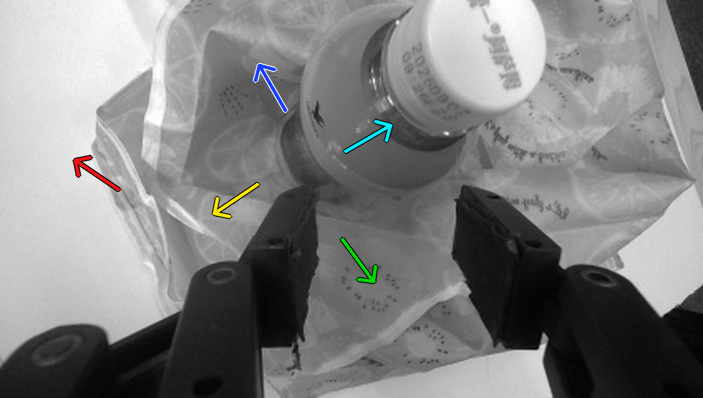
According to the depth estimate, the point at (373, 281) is 16.6 cm from the camera.
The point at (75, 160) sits 19.3 cm from the camera.
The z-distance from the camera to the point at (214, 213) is 16.9 cm.
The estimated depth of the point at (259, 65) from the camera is 15.2 cm.
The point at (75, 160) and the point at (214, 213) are 9.2 cm apart.
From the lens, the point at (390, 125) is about 9.3 cm away.
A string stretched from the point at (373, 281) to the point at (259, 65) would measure 10.7 cm.
